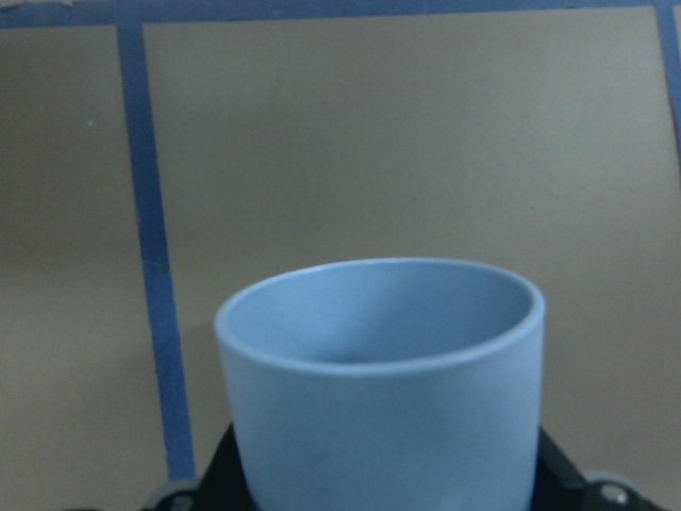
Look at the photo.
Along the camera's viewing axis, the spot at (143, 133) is 0.193 m out.
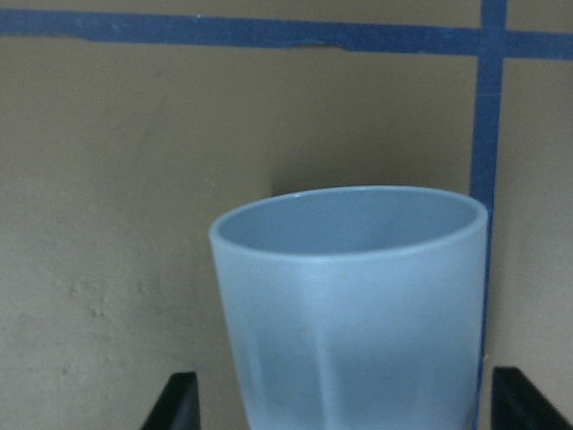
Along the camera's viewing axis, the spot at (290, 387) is 0.124 m out.
